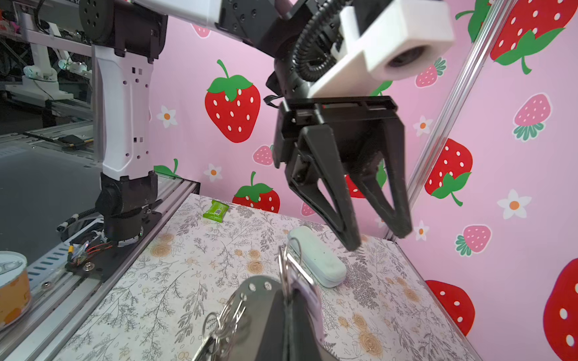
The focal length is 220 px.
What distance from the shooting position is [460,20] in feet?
2.044

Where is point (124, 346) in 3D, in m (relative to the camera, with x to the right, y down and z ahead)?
(-0.228, 0.217, 0.311)

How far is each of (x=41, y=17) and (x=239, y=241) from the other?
0.796 m

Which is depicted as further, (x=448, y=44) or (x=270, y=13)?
(x=270, y=13)

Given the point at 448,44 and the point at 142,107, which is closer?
the point at 448,44

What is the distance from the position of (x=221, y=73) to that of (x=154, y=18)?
12.94 inches

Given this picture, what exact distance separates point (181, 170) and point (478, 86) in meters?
0.945

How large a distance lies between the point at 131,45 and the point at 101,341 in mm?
397

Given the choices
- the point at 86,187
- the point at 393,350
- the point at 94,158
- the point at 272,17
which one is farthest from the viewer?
the point at 94,158

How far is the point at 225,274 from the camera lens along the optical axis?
1.536 ft

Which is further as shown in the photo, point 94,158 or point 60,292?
point 94,158

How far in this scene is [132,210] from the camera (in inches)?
17.31

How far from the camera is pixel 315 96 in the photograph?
171 mm

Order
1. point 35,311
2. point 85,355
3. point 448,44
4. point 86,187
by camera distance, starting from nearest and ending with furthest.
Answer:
point 448,44 → point 85,355 → point 35,311 → point 86,187

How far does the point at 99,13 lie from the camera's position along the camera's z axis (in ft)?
0.941

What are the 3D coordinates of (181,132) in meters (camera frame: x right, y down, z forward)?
(-0.344, -0.144, 0.711)

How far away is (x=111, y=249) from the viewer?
1.416 feet

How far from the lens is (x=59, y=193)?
53.1cm

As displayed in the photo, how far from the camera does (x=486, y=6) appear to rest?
613 millimetres

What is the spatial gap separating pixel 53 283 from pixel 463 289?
2.742ft

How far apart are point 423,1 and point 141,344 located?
1.497 ft

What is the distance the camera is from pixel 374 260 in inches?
26.04

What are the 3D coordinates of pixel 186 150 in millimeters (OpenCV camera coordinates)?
(-339, -94, 731)
